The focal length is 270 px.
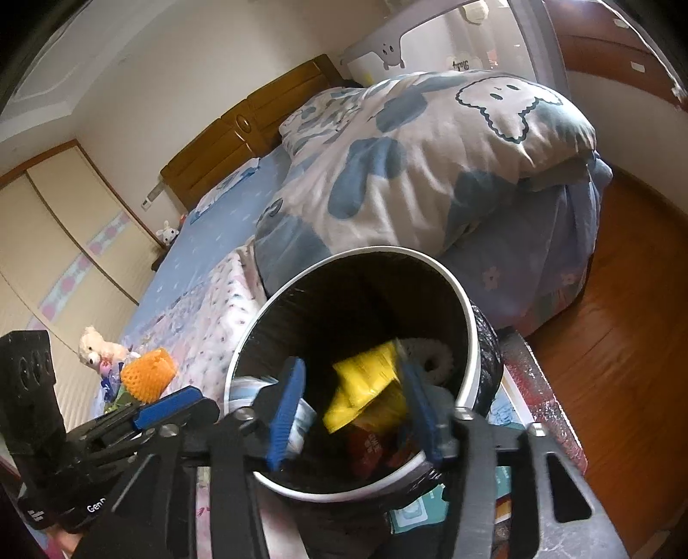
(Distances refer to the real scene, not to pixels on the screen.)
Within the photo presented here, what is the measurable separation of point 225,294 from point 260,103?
211.7cm

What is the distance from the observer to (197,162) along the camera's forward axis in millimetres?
1836

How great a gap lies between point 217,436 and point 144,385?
32.2 centimetres

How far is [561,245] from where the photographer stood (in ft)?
1.249

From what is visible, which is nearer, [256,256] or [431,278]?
[431,278]

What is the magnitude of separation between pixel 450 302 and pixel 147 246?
2.893 meters

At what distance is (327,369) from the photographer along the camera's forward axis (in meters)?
0.274

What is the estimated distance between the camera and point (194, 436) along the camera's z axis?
61mm

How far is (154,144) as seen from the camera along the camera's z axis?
163.2cm

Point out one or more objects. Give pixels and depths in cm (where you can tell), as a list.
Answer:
- orange foam net (148,374)
- plush toy (93,344)
- white-rimmed trash bin (467,310): 14.3 cm
- yellow packet (366,387)

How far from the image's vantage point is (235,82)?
5.008ft

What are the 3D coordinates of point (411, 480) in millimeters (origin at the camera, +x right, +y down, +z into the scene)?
(31, 94, 108)

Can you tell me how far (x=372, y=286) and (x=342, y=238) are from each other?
0.080m

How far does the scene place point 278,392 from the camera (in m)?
0.089

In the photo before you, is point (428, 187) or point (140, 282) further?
point (140, 282)

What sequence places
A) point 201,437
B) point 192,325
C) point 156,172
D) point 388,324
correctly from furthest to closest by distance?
point 156,172 → point 192,325 → point 388,324 → point 201,437

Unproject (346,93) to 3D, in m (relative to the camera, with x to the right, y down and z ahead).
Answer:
(-0.025, -1.373, 1.419)

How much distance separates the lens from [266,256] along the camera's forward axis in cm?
36.9
